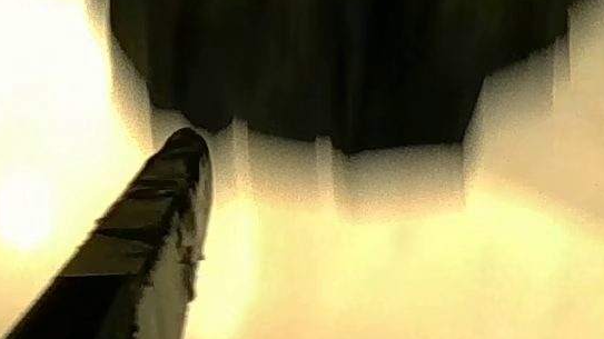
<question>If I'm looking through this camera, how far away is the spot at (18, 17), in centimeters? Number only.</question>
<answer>33.7</answer>
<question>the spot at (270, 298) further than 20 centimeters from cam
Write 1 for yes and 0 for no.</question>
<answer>1</answer>
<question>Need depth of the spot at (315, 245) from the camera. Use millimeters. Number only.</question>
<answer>370</answer>
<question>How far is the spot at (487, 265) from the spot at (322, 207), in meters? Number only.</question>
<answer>0.098</answer>
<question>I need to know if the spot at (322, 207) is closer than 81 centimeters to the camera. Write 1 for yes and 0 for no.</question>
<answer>1</answer>
